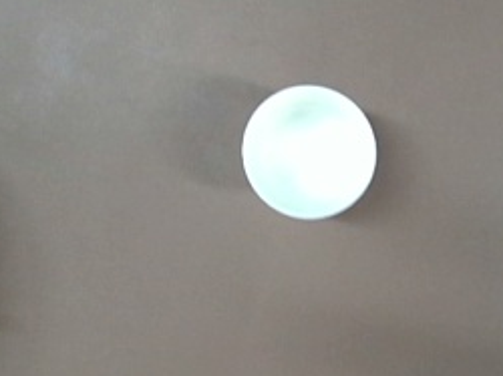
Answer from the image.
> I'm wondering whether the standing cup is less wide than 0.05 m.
No.
